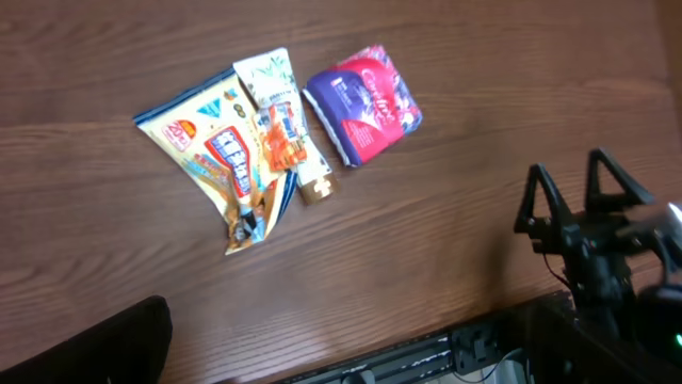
(1) Estimate the real-world distance between the point at (249, 312) and the point at (601, 291). Report lengths in cm. Just the number.
Solution: 40.7
(2) Estimate the real-world distance between the point at (473, 154) and the point at (113, 96). Report lengths in cm. Just the number.
Solution: 52.7
(3) Estimate the real-world distance between the point at (269, 18) and the point at (224, 51). Report lengths in cm. Just the number.
Solution: 8.2
(4) which of the point at (113, 96) and the point at (601, 291) does the camera see from farther away
Solution: point at (113, 96)
(5) Distance of the point at (269, 18) from the lens, in cm? Just the number.
Solution: 48.7
